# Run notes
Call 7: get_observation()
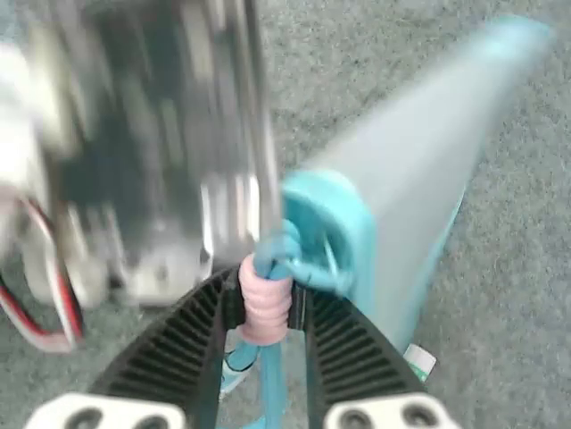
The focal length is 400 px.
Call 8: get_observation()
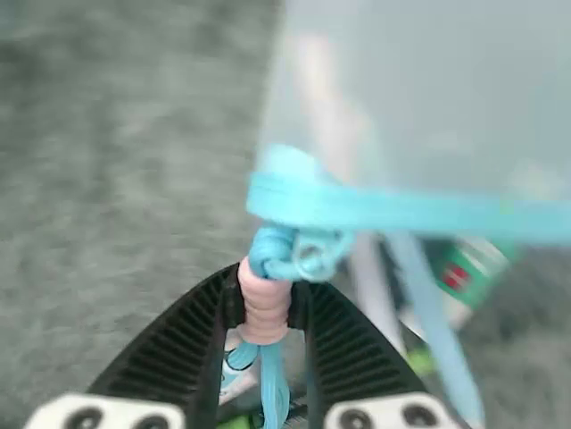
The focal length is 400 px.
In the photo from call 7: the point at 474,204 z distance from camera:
12.2 in
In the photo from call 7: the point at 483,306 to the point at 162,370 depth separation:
8.5 in
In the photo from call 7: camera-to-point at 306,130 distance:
11.3 in
